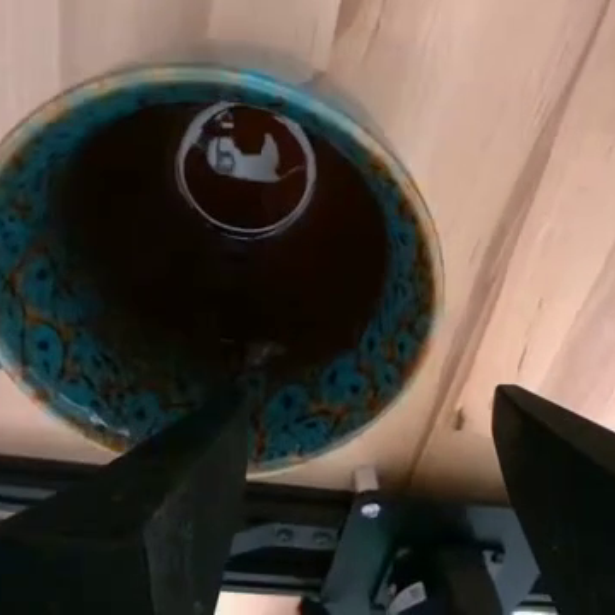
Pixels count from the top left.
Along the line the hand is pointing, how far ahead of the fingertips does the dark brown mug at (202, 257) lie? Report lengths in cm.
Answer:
approx. 11.2 cm
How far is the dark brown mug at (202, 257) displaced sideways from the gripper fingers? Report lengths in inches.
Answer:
left 2.3 in
